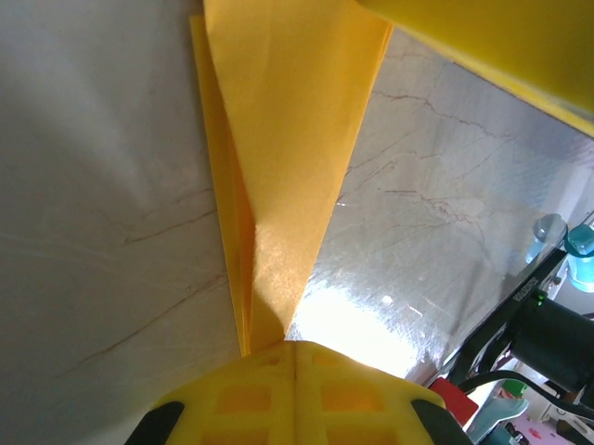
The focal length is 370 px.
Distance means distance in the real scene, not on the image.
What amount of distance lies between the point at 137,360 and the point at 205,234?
0.087 ft

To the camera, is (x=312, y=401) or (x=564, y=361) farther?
(x=564, y=361)

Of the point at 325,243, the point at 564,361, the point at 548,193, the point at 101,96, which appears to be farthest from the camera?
the point at 564,361

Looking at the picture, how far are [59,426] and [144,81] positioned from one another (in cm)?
5.8

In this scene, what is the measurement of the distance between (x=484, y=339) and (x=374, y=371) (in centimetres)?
24.9

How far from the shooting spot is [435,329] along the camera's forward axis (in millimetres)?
195

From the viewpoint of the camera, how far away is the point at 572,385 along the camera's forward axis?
0.286 metres

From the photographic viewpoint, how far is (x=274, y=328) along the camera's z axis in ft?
0.275

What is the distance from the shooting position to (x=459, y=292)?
7.68 inches

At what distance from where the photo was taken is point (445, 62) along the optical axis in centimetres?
8.8

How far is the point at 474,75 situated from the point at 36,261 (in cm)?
11.0

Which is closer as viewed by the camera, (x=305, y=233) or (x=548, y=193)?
(x=305, y=233)

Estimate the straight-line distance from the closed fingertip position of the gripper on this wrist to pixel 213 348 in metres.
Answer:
0.024

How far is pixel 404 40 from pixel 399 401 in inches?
2.75

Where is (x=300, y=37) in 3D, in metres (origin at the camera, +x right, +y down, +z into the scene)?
(0.001, -0.028, 0.055)

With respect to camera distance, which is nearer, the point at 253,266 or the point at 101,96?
the point at 101,96

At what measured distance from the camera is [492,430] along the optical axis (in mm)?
613

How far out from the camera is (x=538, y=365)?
30.3 centimetres

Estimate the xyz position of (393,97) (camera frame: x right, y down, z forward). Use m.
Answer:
(0.023, -0.028, 0.081)

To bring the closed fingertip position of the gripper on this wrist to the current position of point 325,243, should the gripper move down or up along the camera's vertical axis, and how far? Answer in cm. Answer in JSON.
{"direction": "up", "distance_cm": 3.0}

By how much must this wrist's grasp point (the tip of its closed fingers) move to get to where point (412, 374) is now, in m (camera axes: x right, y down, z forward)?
(0.068, 0.051, 0.114)

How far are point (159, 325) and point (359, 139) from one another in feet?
0.181

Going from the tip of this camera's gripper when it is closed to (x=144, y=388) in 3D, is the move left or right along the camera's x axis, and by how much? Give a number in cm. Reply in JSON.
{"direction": "left", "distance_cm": 2.9}

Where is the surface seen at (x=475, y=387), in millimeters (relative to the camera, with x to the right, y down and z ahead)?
(135, 120, 266)

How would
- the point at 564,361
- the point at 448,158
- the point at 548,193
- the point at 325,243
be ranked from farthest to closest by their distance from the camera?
the point at 564,361 > the point at 548,193 > the point at 448,158 > the point at 325,243

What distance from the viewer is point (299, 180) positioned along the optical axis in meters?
0.068

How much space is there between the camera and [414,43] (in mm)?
77
